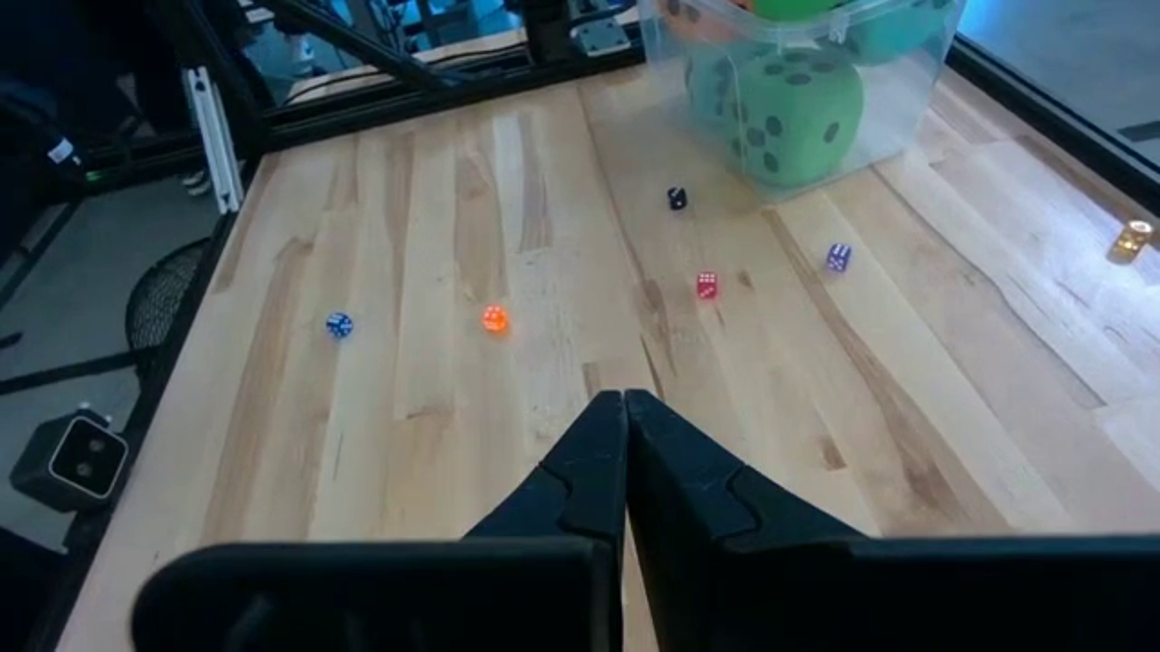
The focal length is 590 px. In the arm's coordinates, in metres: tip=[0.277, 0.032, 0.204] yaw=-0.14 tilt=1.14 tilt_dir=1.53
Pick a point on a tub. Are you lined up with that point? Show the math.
Tub: pixel (907, 82)
Spot straight below the gripper: below the picture
Offset right in the picture ~ 0.206 m
Offset up in the picture ~ 0.363 m
Picture right, in the arm's axes = (cos(yaw), sin(yaw)) = (cos(-0.14), sin(-0.14)) = (0.990, -0.140)
Picture up, in the arm's axes = (-sin(yaw), cos(yaw)) = (0.140, 0.990)
Move = offset right * picture right + offset up * picture up = 0.206 * (0.990, -0.140) + 0.363 * (0.140, 0.990) = (0.255, 0.331) m
Target = tip + move = (0.277, 0.032) + (0.255, 0.331) = (0.532, 0.363) m
Length of the move = sqrt(0.255**2 + 0.331**2) = 0.418 m
Lined up (within 0.02 m)? 0.418 >= 0.02, so no
